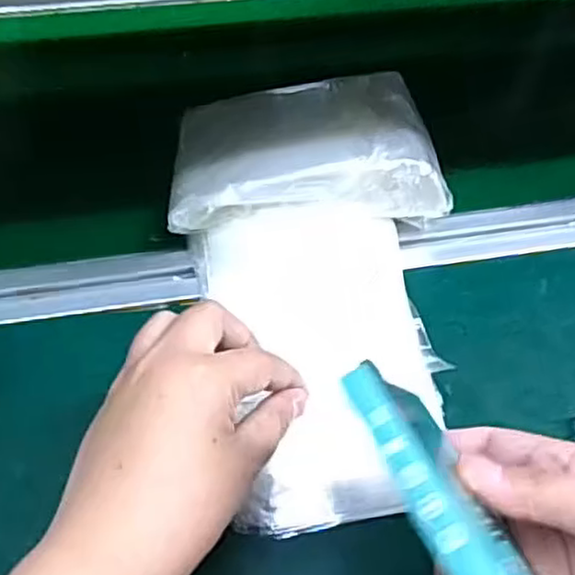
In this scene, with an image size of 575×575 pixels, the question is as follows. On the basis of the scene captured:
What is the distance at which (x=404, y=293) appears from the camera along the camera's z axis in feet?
1.388

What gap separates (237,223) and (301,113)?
0.380ft

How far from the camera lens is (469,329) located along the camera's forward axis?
0.425 meters

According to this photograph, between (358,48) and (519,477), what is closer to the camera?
(519,477)

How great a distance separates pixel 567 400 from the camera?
38.6cm

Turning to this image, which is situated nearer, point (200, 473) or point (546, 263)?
point (200, 473)

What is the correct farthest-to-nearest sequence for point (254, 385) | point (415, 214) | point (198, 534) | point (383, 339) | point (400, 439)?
point (415, 214), point (383, 339), point (254, 385), point (198, 534), point (400, 439)

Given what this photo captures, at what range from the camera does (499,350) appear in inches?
16.32

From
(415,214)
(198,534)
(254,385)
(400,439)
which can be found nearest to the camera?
(400,439)

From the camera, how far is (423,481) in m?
0.236

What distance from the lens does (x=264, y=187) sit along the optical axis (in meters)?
0.429

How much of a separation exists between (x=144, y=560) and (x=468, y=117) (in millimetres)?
735

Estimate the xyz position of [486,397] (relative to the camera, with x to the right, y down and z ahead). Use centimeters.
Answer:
(11.1, 6.1, 39.2)

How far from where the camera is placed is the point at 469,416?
1.262 feet

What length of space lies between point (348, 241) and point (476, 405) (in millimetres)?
119

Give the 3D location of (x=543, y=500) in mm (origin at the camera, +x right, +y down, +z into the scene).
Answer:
(93, 77, 258)

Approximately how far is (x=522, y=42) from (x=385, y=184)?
0.490m

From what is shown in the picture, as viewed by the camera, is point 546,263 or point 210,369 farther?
point 546,263

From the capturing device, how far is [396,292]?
419 millimetres

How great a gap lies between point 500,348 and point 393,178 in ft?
0.395

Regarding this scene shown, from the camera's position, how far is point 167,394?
0.897 feet

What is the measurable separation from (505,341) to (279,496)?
0.536 ft

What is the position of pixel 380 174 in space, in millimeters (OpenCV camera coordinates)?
(57, -70, 428)
